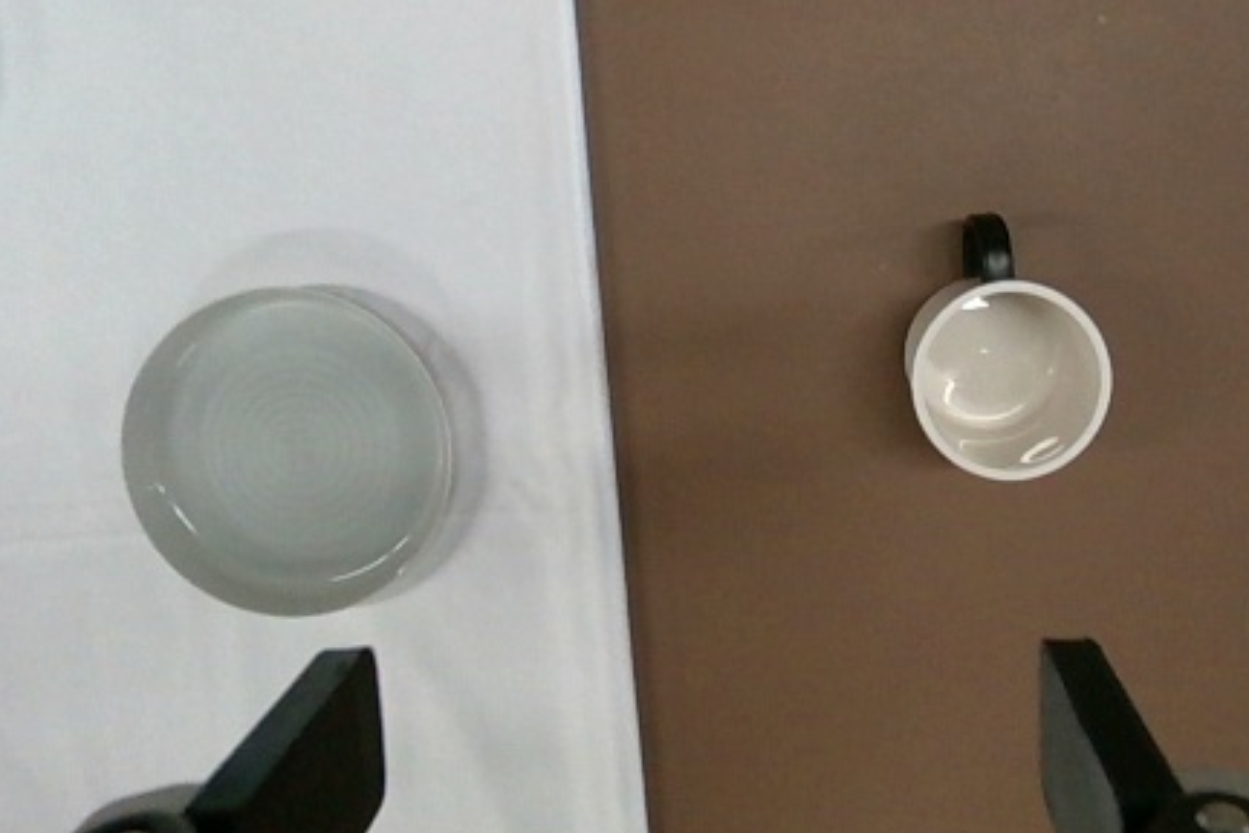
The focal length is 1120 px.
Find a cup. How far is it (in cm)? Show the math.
Position in the image: (1004, 360)
Edge pixels: (936, 295), (1078, 456)
Size in the image = √((1078 - 936)² + (456 - 295)²) = 215 px
Physical size ≈ 11.0 cm
Depth = focal length · physical size / size in the image = 1120 · 11.0 / 215 = 57.3 cm
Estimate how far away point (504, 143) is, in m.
0.62
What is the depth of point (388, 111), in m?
0.62
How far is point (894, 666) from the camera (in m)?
0.63
